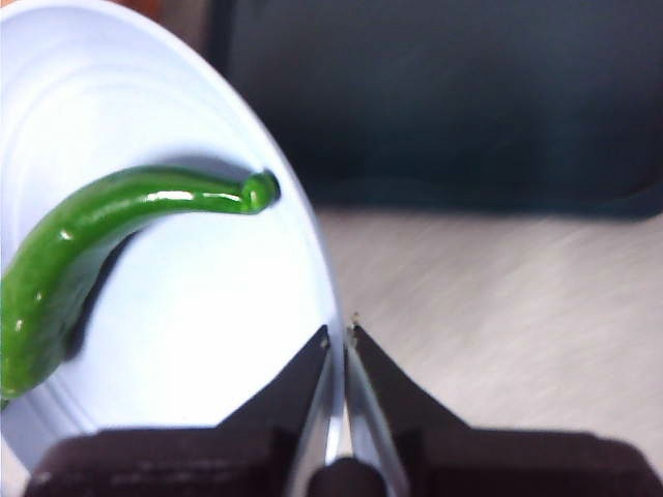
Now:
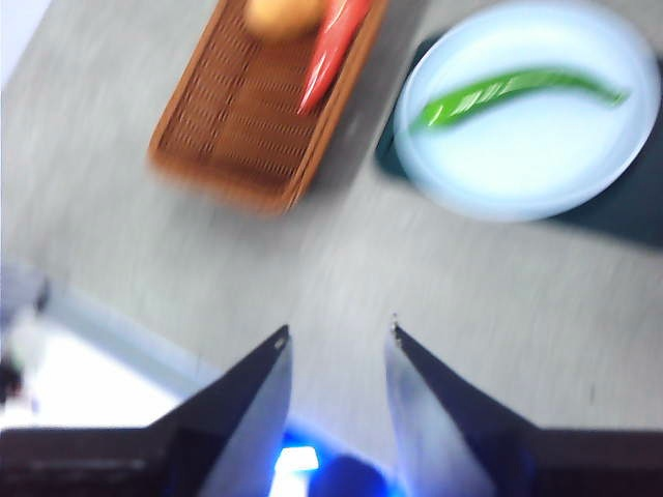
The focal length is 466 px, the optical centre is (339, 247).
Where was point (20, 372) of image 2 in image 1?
out of view
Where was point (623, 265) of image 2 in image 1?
[584, 255]
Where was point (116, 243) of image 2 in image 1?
out of view
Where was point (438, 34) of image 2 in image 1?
out of view
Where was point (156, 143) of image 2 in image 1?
out of view
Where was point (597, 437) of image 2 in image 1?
on the gripper
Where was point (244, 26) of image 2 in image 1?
out of view
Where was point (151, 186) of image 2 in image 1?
out of view
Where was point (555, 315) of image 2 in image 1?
[501, 357]
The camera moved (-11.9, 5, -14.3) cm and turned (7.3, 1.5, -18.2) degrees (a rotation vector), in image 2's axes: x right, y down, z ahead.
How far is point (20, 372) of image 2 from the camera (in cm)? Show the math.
Match in image 1: out of view, so can't triangulate
Depth by eye ~ 54.3 cm
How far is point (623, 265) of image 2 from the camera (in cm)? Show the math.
Match in image 1: (584, 255)
Lens distortion: small
With the camera's turn undone = (584, 255) rotated by (-7.3, -1.5, 18.2) degrees = (550, 389)
Parallax in y = 389 - 265 = 124 px
Pixels from centre = 389 - 247 = 142 px
Depth = (focal length * move down - pixels from centre * move ahead) / parallax = (466 * 5 - 142 * (-14.3)) / 124 = (2330 - (-2030.6)) / 124 = 4360.6 / 124 = 35.2 cm
